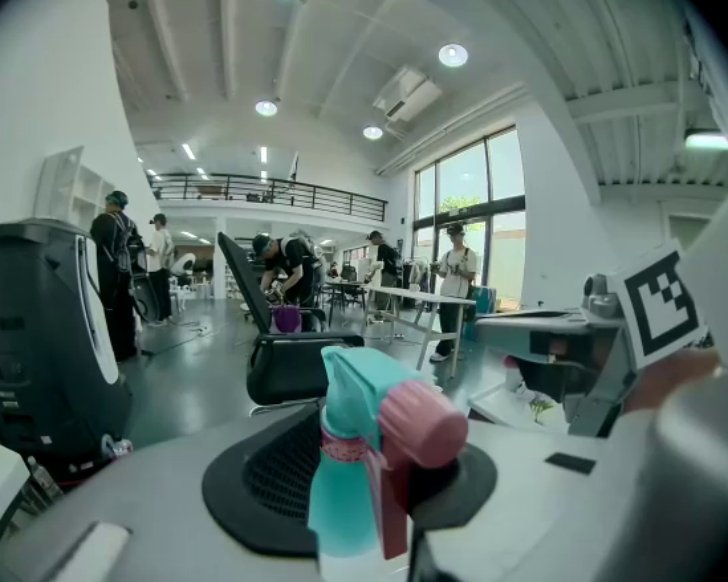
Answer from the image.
(1) 300 cm — is pixel 346,247 closer than that to the camera? Answer yes or no.
Solution: no
(2) depth from camera for pixel 409,359
Solution: about 214 cm
(3) Estimate the distance that separates pixel 451,206 and pixel 378,204.
Solution: about 269 cm
(4) Is pixel 378,204 further back in the scene than pixel 215,402? Answer yes or no.
Solution: yes
(5) How far from the camera would you say pixel 186,179 is?
Solution: about 424 cm
(6) Of pixel 451,206 and pixel 505,288, which has the smaller depth?
Solution: pixel 505,288
